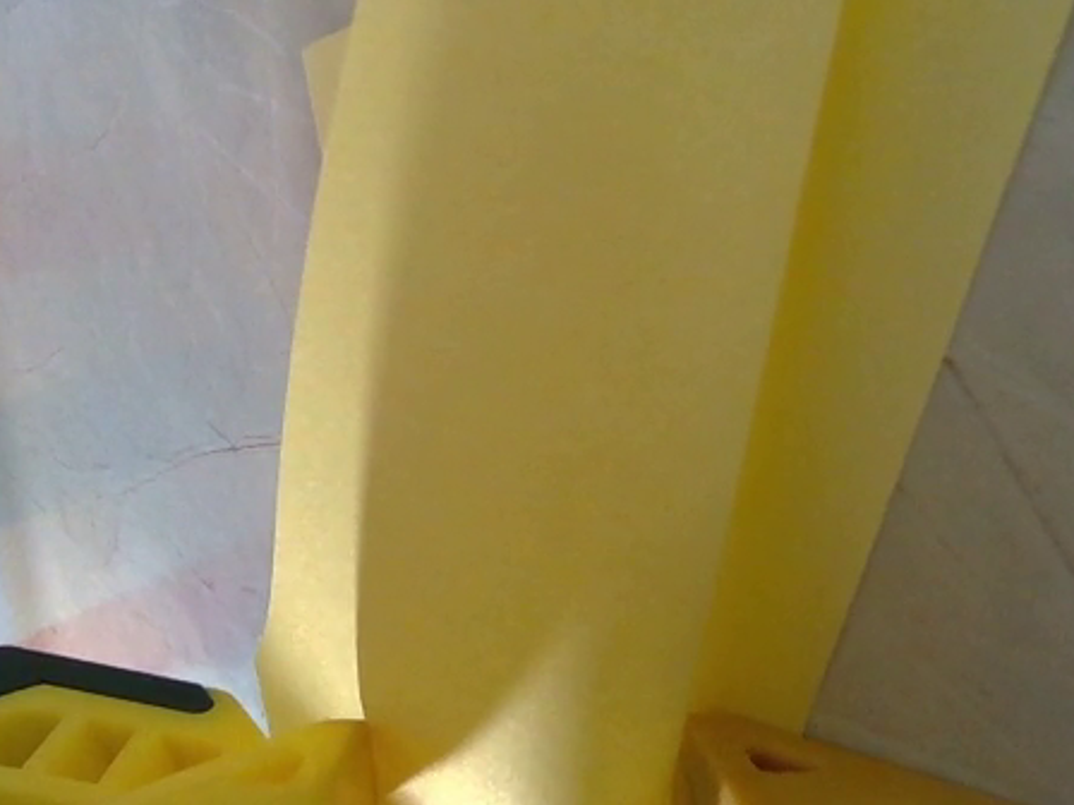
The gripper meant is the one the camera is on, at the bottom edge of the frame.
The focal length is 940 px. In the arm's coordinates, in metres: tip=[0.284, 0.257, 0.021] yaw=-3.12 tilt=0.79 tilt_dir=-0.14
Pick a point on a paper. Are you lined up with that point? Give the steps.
Paper: at (593, 269)
Where the gripper would land, going straight down: (524, 770)
Error right in the picture ≈ 0.004 m
Error up in the picture ≈ 0.049 m
Picture right, in the arm's axes = (cos(yaw), sin(yaw)) = (cos(-3.12), sin(-3.12)) = (-1.000, -0.022)
Picture up, in the arm's axes = (-sin(yaw), cos(yaw)) = (0.022, -1.000)
Move = error right × picture right + error up × picture up = 0.004 × (-1.000, -0.022) + 0.049 × (0.022, -1.000) = (-0.003, -0.049) m
New position = tip + move = (0.284, 0.257) + (-0.003, -0.049) = (0.281, 0.208) m
Length of the move = √((-0.003)² + (-0.049)²) = 0.049 m
Lined up (within 0.02 m)? 0.049 ≥ 0.02, so no
